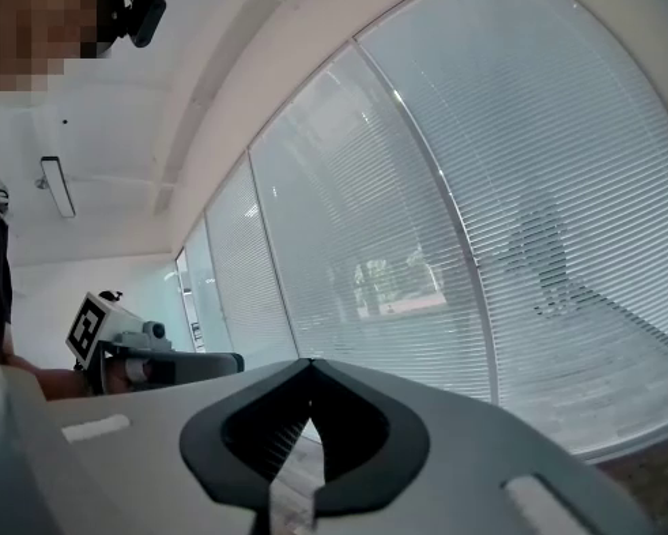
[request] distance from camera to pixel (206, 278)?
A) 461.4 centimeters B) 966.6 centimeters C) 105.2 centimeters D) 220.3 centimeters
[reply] D
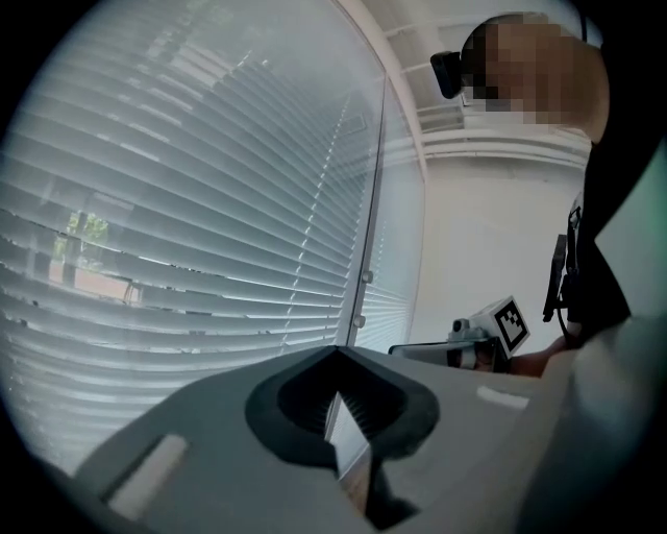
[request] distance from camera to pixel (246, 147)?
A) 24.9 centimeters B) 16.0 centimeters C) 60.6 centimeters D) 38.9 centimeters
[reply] B
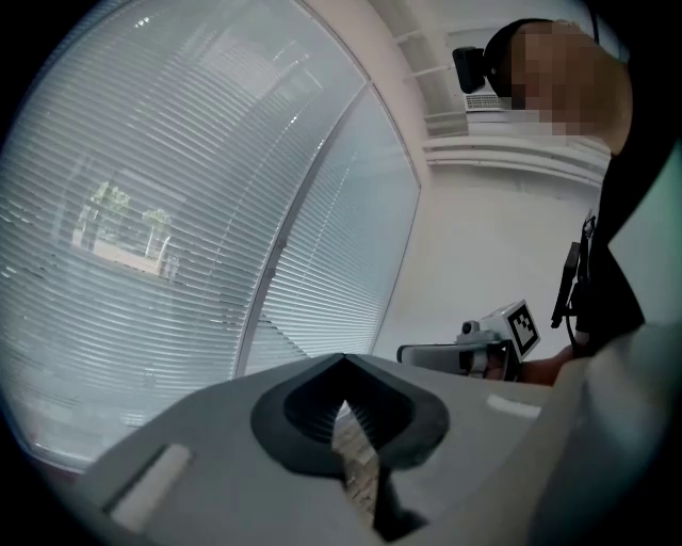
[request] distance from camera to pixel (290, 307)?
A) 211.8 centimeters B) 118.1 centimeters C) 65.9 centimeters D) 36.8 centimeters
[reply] C
